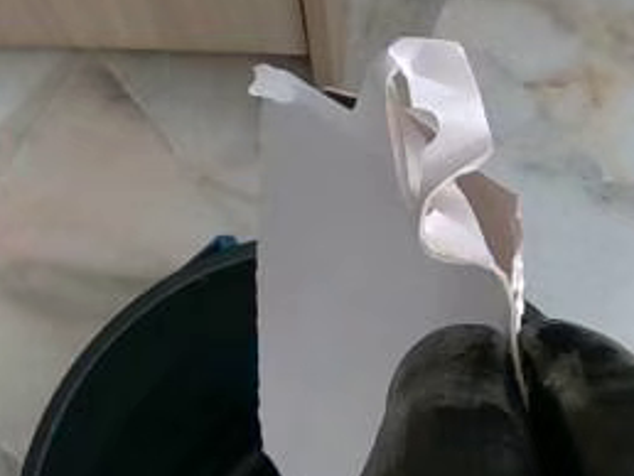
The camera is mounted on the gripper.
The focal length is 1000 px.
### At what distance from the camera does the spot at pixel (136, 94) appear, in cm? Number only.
86.1

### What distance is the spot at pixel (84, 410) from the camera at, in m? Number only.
0.495

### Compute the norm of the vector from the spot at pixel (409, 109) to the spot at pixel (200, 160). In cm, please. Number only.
73.0

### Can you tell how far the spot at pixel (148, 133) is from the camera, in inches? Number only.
33.4

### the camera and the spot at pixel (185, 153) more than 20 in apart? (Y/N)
Y

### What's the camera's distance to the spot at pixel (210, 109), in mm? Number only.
851

